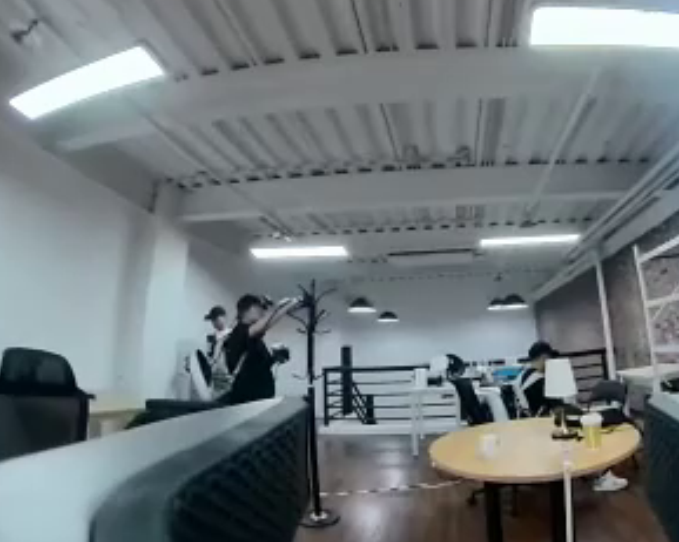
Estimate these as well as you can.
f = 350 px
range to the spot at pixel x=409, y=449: 4.00 meters
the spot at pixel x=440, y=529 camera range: 1.96 meters
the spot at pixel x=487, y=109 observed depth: 2.29 meters
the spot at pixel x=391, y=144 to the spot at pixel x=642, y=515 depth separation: 1.61 meters
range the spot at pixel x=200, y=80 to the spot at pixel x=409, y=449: 4.13 meters
